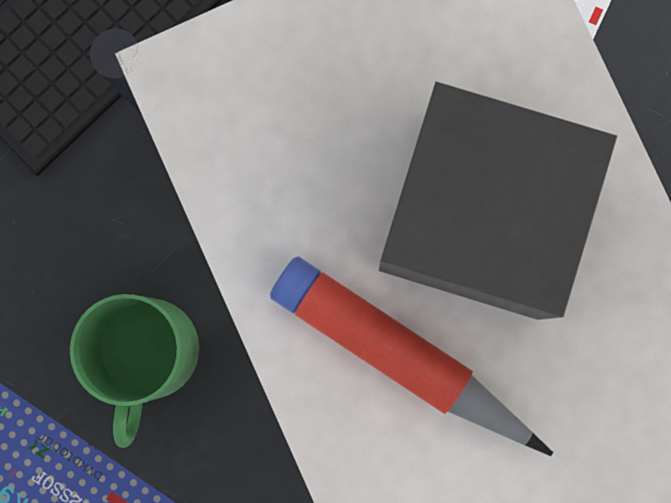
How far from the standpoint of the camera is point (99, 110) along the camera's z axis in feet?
3.466

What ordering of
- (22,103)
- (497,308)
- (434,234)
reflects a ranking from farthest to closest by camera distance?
(22,103)
(497,308)
(434,234)

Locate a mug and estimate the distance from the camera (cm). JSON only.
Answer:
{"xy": [132, 355], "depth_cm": 105.0}

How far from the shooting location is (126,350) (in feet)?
3.447

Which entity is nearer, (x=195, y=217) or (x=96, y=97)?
(x=195, y=217)

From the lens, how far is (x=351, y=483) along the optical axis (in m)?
0.434

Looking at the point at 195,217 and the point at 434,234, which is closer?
the point at 434,234

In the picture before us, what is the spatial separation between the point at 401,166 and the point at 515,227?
0.073 metres

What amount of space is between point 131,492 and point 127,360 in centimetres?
79.9

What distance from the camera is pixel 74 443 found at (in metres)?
1.803

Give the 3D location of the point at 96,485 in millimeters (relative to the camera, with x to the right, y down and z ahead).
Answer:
(-350, 344, 1798)

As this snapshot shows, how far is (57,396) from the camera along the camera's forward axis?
3.456 feet

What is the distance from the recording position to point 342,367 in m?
0.437

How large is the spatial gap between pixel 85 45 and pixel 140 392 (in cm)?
30.2

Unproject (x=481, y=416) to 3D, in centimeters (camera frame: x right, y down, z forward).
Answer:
(5.0, 5.6, 42.0)

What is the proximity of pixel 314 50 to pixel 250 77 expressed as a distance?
25 millimetres

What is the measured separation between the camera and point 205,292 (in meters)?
1.056

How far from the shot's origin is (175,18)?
3.466 ft
